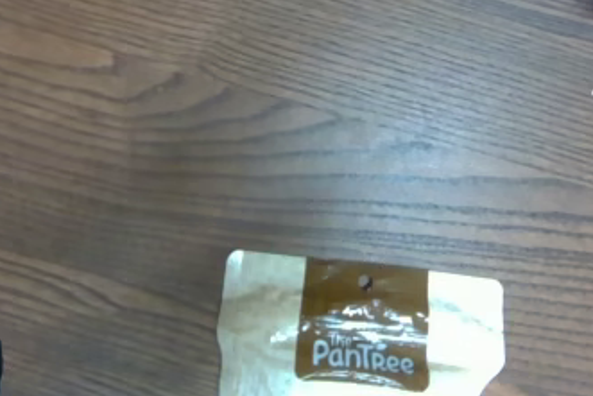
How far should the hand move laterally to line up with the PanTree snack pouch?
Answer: 34mm to the right.
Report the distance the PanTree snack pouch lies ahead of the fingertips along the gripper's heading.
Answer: 163mm.
